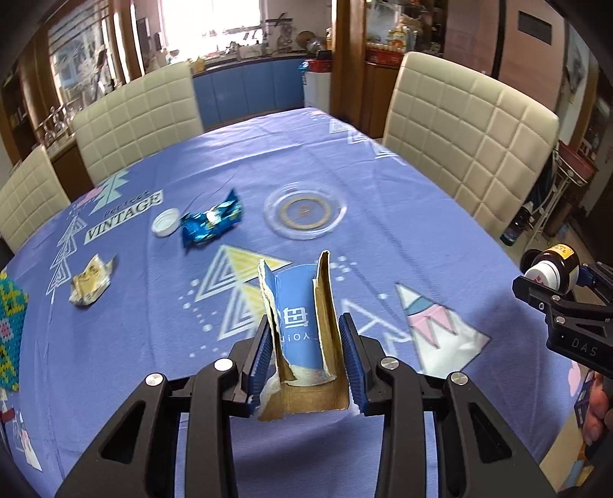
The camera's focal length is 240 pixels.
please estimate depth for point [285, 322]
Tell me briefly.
From the lens, point [285, 322] is about 4.2 inches away.
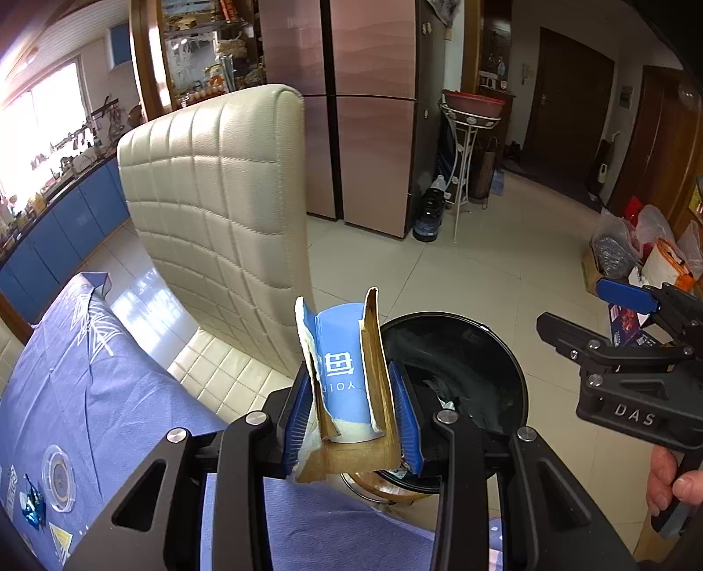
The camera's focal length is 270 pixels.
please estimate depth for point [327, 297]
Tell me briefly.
From the lens, point [327, 297] is about 50.0 inches away.
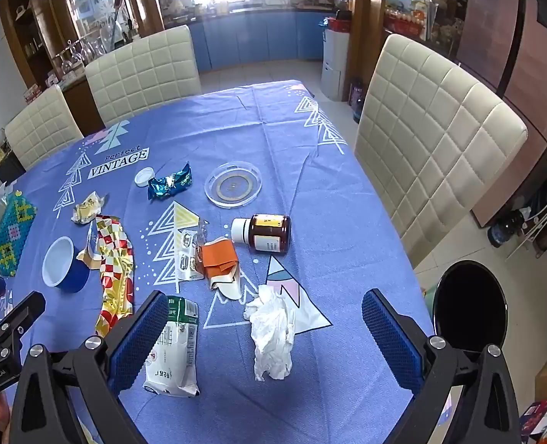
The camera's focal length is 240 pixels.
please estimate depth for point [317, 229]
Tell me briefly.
From the lens, point [317, 229] is about 12.5 inches away.
